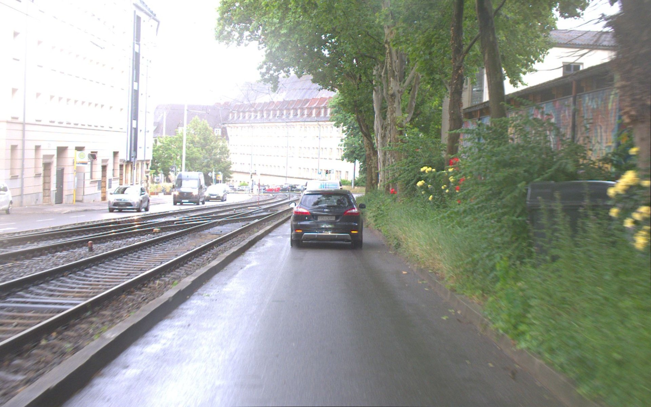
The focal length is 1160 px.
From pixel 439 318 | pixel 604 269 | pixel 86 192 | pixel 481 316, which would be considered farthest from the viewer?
pixel 86 192

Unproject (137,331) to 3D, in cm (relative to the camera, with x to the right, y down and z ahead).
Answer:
(-202, 143, 1267)

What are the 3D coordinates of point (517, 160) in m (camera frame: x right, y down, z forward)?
(2.63, -0.53, 15.72)

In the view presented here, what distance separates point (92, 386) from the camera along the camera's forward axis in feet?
29.4

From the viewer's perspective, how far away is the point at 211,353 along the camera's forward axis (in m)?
11.6

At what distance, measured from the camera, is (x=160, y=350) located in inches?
463

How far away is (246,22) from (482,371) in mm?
66113

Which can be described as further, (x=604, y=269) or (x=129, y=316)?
(x=129, y=316)

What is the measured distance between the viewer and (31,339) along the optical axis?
1292 cm

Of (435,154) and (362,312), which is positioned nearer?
(362,312)

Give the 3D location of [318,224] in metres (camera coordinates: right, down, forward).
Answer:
(-0.11, 0.61, 27.96)

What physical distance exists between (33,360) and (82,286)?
759 cm

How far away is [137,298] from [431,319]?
4.38 metres

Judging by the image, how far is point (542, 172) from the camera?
1544 cm

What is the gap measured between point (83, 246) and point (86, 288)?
8522 mm

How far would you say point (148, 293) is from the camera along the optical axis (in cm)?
1728

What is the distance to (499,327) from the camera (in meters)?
12.4

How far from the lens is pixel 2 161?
58.6 m

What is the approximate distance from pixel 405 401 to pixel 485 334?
11.3ft

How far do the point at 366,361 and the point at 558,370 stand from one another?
259 cm

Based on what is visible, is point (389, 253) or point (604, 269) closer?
point (604, 269)

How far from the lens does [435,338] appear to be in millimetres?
12877

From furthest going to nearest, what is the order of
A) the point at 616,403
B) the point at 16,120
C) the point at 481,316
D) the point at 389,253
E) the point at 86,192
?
1. the point at 86,192
2. the point at 16,120
3. the point at 389,253
4. the point at 481,316
5. the point at 616,403
